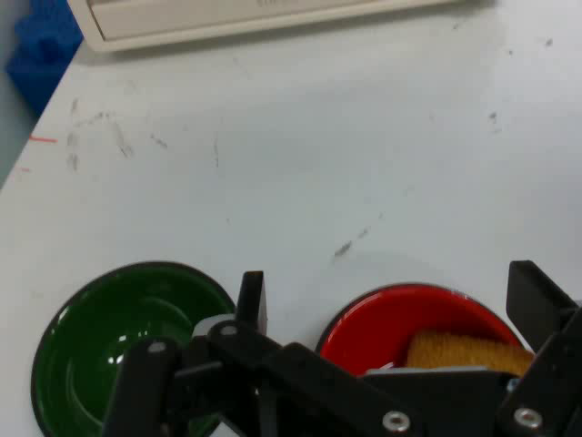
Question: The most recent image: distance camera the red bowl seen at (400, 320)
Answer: 16.8 inches

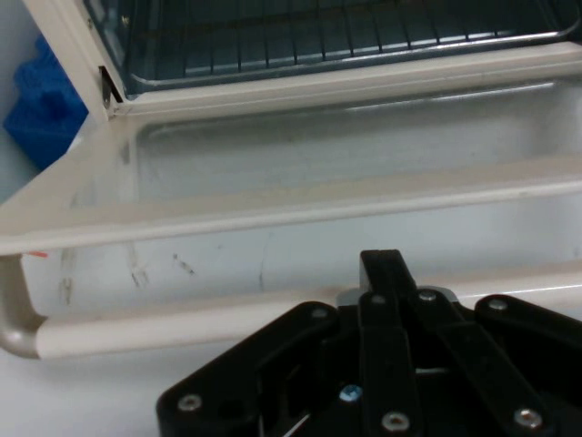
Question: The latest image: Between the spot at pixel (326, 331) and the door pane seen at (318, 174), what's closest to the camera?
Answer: The spot at pixel (326, 331)

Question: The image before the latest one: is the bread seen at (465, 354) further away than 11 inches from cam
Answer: Yes

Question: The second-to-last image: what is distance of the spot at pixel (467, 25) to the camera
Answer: 26.1 inches

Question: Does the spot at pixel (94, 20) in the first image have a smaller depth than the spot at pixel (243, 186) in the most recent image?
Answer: No

